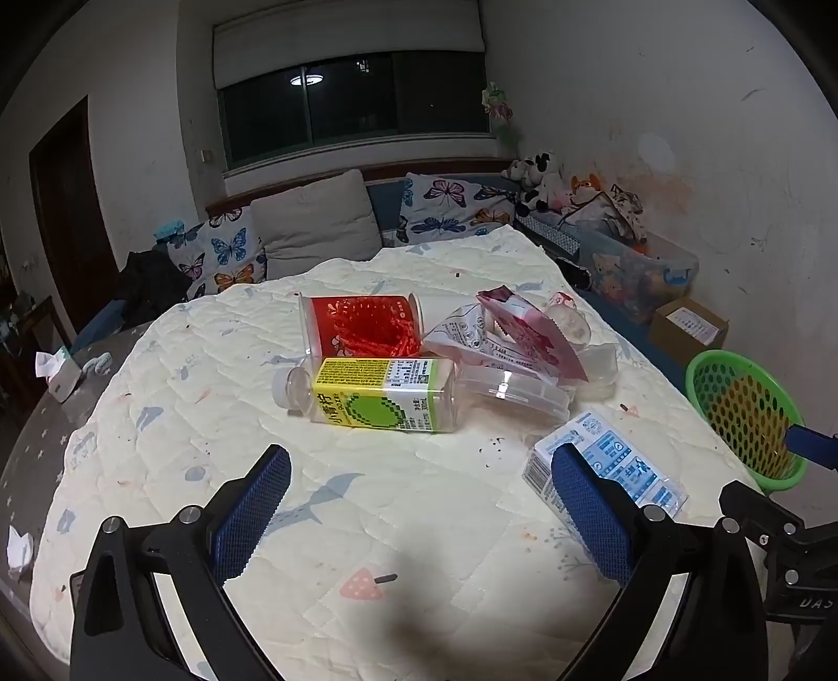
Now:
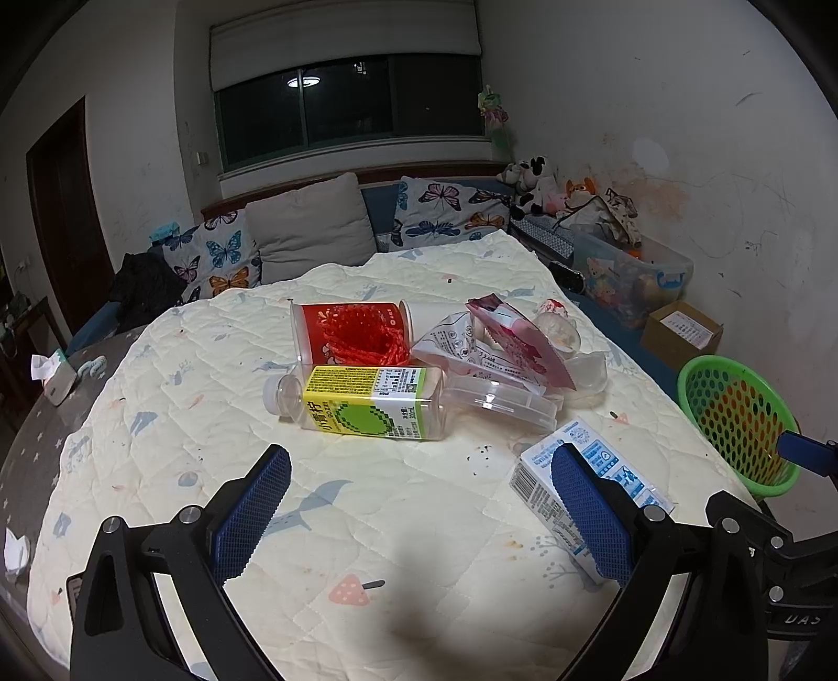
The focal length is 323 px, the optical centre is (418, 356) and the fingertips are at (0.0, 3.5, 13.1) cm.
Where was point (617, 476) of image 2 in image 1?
[630, 467]
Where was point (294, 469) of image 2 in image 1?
[299, 465]
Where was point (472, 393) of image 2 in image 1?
[486, 383]
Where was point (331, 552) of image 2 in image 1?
[344, 546]
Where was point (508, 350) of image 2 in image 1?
[520, 341]
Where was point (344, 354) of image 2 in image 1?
[355, 346]
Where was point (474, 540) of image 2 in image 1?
[488, 532]
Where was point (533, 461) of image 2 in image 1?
[548, 452]
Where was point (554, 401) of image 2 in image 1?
[566, 391]
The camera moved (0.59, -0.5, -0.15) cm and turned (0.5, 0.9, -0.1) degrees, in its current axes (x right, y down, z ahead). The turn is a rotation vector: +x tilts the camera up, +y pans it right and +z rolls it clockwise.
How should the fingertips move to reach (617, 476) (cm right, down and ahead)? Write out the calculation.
Same point in image 1: (630, 467)
Lens distortion: too large to triangulate
Depth ~ 17.5 cm
Right of the camera ~ 13.3 cm
Down from the camera ~ 8.0 cm
From the fingertips = (right, down, depth) - fingertips = (13.3, 8.0, 17.5) - (0.0, 3.5, 13.1) = (13.3, 4.5, 4.4) cm
Between the fingers? no
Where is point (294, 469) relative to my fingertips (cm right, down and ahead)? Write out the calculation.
Same point in image 1: (299, 465)
Lens distortion: too large to triangulate
Depth ~ 24.9 cm
Right of the camera ~ -10.6 cm
Down from the camera ~ 9.6 cm
From the fingertips = (right, down, depth) - fingertips = (-10.6, 9.6, 24.9) - (0.0, 3.5, 13.1) = (-10.6, 6.1, 11.8) cm
Between the fingers? no
